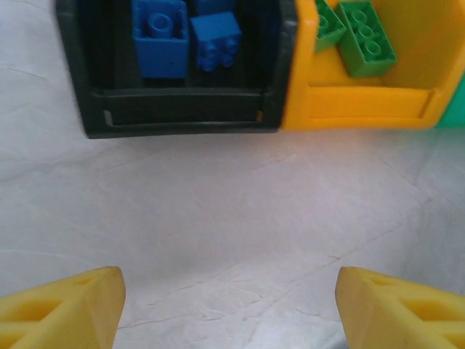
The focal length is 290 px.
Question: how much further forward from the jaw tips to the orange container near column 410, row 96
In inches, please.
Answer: 5.1 inches from the fingertips.

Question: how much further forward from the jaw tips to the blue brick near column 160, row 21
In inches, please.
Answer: 5.4 inches from the fingertips.

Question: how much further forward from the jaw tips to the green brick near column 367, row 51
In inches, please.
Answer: 7.0 inches from the fingertips.

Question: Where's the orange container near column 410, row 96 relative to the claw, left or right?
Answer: Easy: right.

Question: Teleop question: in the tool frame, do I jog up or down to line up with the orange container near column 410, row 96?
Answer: Move up.

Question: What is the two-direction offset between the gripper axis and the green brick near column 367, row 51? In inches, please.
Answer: Go 4.4 inches to the right and 2.5 inches up.

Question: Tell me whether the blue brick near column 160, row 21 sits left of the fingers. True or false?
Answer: true

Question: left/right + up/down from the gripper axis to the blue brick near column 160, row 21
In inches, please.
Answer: In gripper coordinates, pointing the fingers straight at the blue brick near column 160, row 21 calls for a shift of 1.7 inches to the left and 3.2 inches up.

